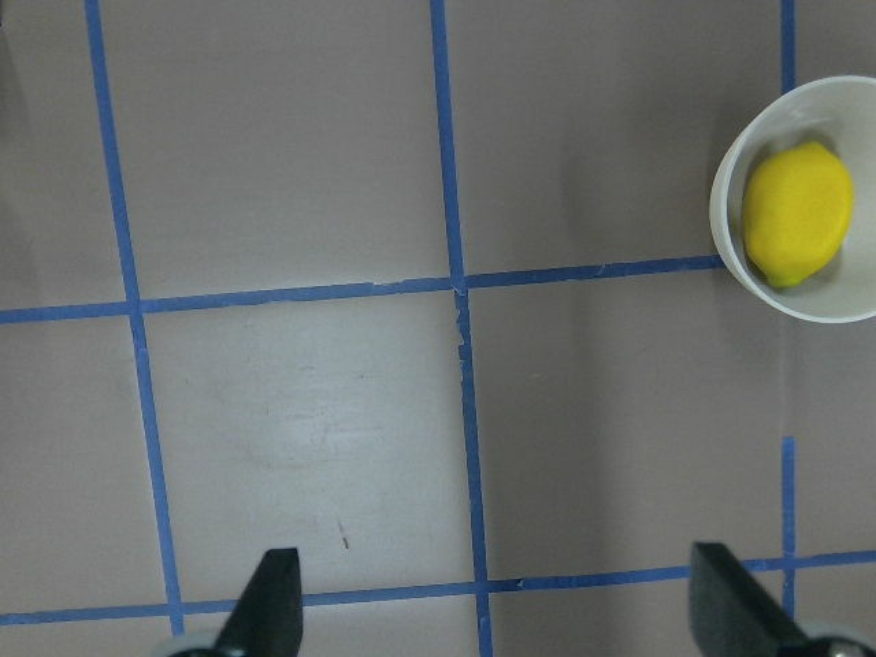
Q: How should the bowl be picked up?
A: Grip its rim, keeping it level
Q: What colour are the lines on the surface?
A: Blue
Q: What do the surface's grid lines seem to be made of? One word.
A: Tape
Q: Does reaching the bowl at x=728, y=240 mean moving the hand left or right?
A: right
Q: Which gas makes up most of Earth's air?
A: Nitrogen
